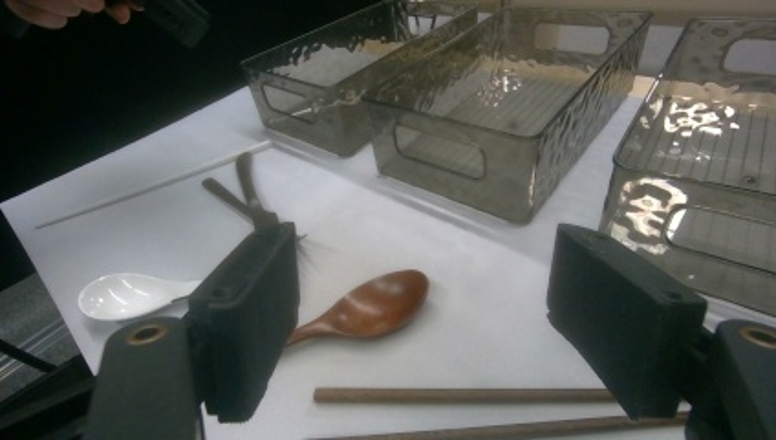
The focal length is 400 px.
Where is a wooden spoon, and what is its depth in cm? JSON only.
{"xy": [377, 307], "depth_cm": 24.3}
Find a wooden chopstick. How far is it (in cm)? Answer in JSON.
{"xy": [326, 395], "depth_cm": 22.0}
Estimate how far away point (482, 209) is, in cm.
31.2
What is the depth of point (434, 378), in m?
0.222
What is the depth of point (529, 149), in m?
0.254
